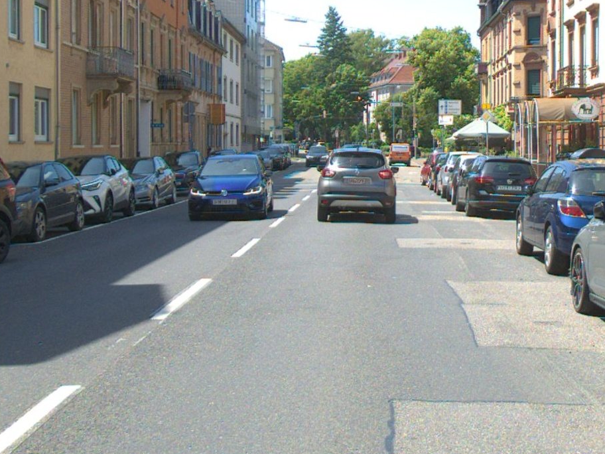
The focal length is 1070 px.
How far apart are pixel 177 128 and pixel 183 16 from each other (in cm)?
613

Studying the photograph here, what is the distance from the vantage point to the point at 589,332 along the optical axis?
31.1ft

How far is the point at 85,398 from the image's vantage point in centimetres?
683

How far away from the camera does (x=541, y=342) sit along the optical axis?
8.88 metres

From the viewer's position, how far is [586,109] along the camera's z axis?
4284cm

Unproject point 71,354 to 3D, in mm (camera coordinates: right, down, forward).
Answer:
(-1735, 906, 8353)

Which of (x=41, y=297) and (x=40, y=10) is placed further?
(x=40, y=10)

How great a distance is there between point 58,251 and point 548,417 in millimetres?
13269

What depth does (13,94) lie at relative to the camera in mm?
31310

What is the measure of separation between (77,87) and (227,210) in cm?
1459

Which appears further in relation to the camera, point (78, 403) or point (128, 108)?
point (128, 108)

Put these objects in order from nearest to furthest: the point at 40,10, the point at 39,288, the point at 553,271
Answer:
the point at 39,288
the point at 553,271
the point at 40,10

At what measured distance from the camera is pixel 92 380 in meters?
7.33

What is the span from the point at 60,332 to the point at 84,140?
97.7 ft

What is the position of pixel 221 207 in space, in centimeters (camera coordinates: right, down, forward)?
(-183, -44, 2482)

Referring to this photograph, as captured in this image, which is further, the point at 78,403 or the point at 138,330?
the point at 138,330

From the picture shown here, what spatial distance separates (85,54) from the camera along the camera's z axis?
126 feet

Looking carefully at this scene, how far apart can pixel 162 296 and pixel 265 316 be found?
6.17 feet

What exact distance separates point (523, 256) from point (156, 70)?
3800 centimetres

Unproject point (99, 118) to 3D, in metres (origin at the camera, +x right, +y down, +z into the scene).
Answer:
(-7.60, -3.91, 40.93)

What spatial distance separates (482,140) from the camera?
236 ft

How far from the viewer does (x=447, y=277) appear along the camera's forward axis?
13.6m

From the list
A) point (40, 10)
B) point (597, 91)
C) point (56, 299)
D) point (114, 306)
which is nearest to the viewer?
point (114, 306)
